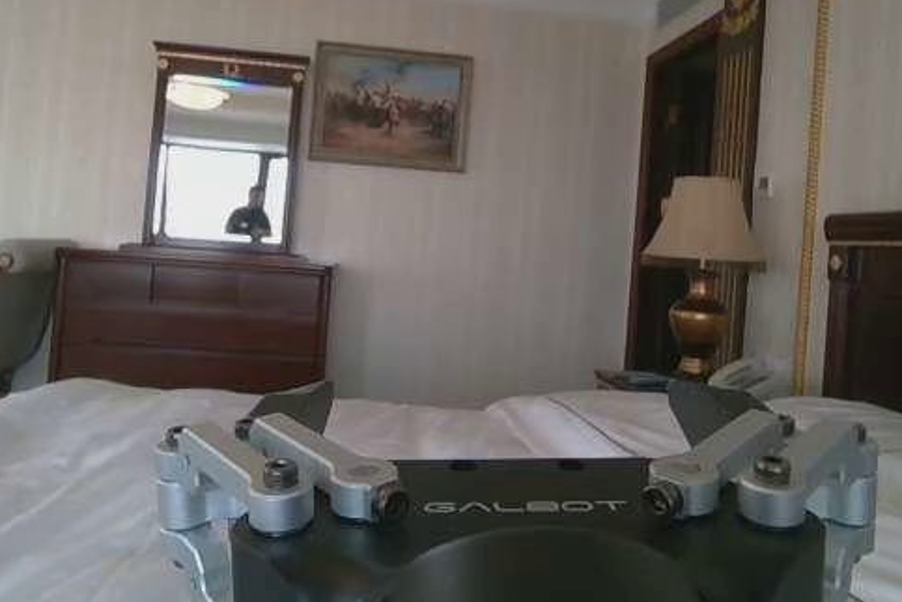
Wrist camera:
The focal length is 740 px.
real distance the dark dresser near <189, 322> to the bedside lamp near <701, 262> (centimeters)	210
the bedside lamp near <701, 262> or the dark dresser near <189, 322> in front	bedside lamp
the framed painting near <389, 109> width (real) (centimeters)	77
